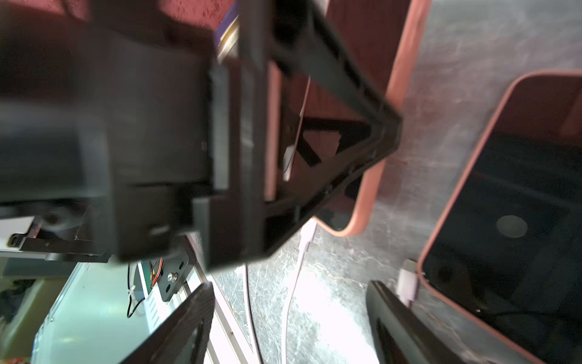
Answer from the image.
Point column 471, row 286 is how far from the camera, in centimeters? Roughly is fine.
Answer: 12 cm.
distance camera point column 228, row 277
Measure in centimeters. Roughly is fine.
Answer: I'd say 24 cm.
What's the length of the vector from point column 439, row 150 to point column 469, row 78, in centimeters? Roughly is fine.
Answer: Roughly 6 cm in a straight line.
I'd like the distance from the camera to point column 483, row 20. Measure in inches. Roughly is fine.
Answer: It's 7 in away.
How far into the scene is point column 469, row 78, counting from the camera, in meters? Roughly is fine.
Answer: It's roughly 0.16 m from the lens.
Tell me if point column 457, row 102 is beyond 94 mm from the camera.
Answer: Yes
